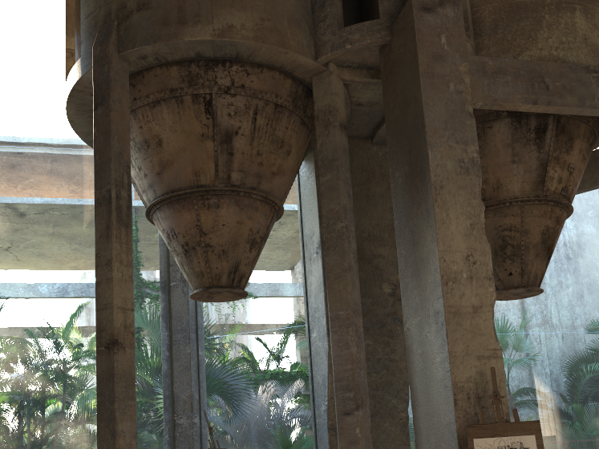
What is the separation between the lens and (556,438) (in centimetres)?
5174

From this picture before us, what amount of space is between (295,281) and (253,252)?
150 feet

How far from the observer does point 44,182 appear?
48.9 m

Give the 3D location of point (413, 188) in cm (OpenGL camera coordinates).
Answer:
(132, 41, -833)

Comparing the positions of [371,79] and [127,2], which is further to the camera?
[371,79]

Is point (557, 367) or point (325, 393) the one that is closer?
point (325, 393)

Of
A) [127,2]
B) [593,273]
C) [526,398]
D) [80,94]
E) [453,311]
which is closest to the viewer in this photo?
[453,311]

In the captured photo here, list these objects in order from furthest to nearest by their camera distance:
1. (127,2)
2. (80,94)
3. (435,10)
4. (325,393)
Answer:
(325,393) → (80,94) → (127,2) → (435,10)

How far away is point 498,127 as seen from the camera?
417 inches

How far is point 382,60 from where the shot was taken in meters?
9.44

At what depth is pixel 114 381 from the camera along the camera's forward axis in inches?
301

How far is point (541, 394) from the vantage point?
51866 mm

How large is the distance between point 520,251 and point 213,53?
17.5ft

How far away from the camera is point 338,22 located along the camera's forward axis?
9.50 meters

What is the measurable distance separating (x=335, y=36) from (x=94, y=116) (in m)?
3.19

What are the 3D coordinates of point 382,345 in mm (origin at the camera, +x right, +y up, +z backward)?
(1290, -1873, -10858)

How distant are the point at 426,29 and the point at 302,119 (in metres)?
2.31

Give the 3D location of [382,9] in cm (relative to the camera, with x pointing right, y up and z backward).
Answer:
(102, 264, -930)

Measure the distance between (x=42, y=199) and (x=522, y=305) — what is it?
3611cm

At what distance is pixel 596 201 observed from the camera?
187 feet

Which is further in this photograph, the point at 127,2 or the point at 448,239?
the point at 127,2

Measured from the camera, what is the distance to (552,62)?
998 centimetres

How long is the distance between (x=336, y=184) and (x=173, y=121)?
7.43ft
